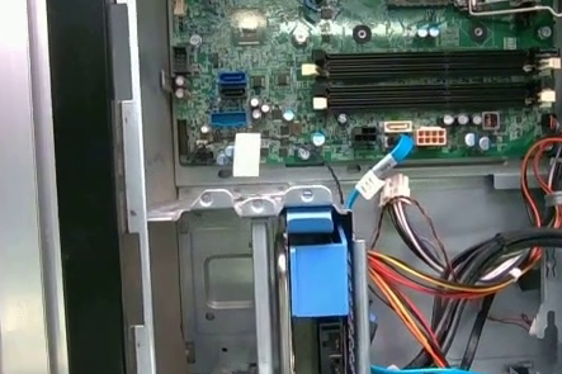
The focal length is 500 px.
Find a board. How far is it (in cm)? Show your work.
Location: (237, 24)
Opposite edges: (170, 25), (552, 21)
Size in the image = sqrt((552 - 170)**2 + (25 - 21)**2) = 382 px
True size ~ 24.3 cm
Distance = focal length * true size / size in the image = 500 * 24.3 / 382 = 31.8 cm
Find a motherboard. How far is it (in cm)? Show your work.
Location: (327, 39)
Opposite edges: (171, 25), (554, 21)
Size in the image = sqrt((554 - 171)**2 + (25 - 21)**2) = 383 px
True size ~ 24.4 cm
Distance = focal length * true size / size in the image = 500 * 24.4 / 383 = 31.9 cm
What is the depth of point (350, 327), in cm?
19.2
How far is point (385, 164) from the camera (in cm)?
27.1
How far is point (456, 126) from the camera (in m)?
0.32
